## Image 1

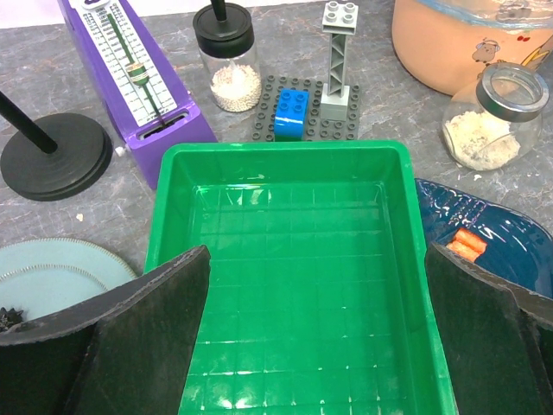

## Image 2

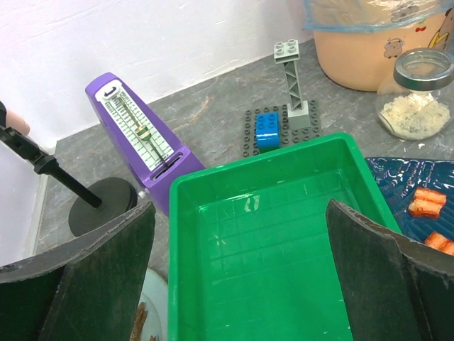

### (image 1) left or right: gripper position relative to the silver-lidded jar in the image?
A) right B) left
B

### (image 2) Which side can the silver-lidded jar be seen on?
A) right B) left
A

